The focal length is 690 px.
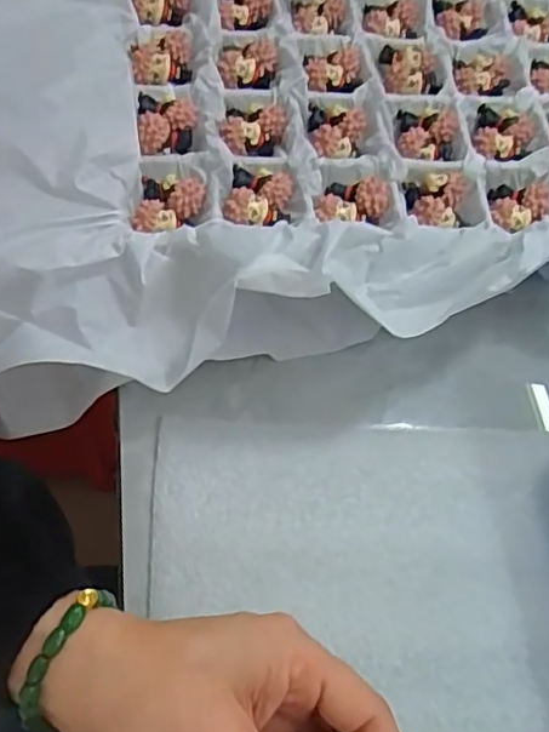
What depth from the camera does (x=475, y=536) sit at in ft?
1.084

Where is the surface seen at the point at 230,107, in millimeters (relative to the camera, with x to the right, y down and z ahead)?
(-24, -136, 369)

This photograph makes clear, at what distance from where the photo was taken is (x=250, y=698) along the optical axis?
213 millimetres

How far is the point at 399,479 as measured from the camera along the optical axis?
0.337 m

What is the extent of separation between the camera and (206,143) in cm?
34.8

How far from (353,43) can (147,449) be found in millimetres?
260

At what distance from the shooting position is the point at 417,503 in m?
0.333

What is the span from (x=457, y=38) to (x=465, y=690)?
35.6 centimetres

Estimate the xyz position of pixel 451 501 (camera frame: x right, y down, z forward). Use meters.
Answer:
(0.084, 0.066, 0.337)

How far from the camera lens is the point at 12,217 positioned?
1.012 feet

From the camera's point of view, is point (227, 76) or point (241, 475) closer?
point (241, 475)

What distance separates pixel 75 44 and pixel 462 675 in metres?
0.353

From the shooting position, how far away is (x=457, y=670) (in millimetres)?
299

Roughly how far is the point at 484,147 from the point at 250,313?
15.6cm

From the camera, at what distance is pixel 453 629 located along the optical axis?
1.009 ft

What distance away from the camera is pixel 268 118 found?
1.191 ft

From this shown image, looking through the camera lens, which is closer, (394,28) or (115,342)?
(115,342)

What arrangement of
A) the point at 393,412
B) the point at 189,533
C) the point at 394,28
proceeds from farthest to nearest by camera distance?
the point at 394,28 → the point at 393,412 → the point at 189,533

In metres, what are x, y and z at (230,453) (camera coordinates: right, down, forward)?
(-0.022, 0.043, 0.329)

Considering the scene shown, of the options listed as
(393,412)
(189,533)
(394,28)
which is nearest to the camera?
(189,533)

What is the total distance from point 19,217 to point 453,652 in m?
0.275

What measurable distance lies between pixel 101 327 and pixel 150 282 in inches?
1.23

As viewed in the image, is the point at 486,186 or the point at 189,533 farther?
the point at 486,186
